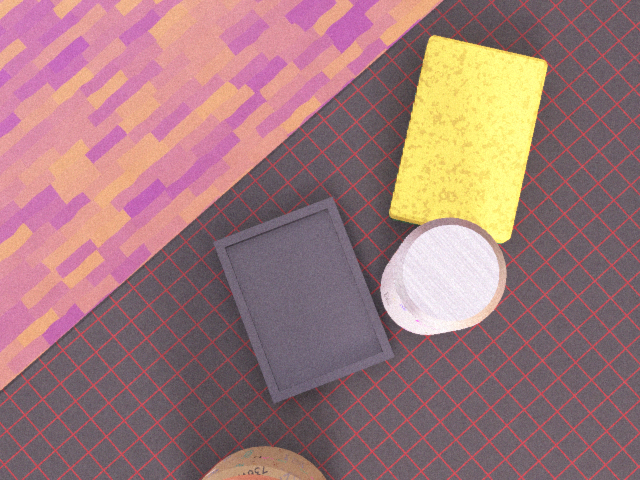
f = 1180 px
please estimate depth for the tray @ (303, 299)
No need to be exact. 0.68 m from the camera.
does the can @ (444, 277) sit closer to the lens than the sponge @ (468, 136) does
Return a boolean. True
please estimate depth for pixel (531, 255)
No need to be exact. The camera is 0.68 m from pixel (531, 255).
Can you measure the sponge @ (468, 136) to the tray @ (303, 299)? No need to be exact. About 0.13 m apart.
Which is closer to the camera if you compare pixel (493, 377) and pixel (20, 29)? That's pixel (493, 377).
how far away is pixel (531, 255) from pixel (450, 213)
No need to be exact. Just about 0.06 m.
